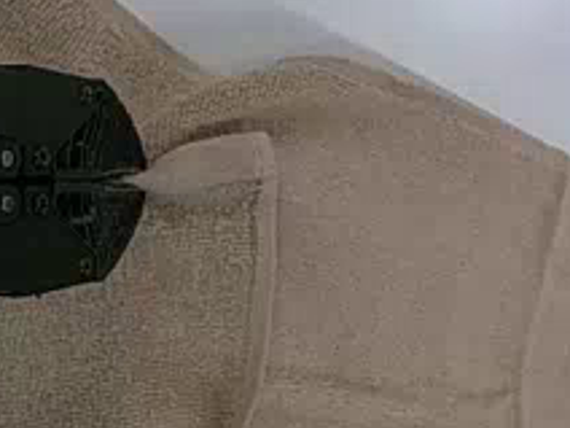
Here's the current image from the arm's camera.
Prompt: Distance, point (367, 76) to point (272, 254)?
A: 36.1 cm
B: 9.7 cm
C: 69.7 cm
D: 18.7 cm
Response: B

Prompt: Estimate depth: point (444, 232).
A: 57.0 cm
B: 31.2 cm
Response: B

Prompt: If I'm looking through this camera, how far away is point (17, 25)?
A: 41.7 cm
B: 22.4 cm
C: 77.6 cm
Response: B

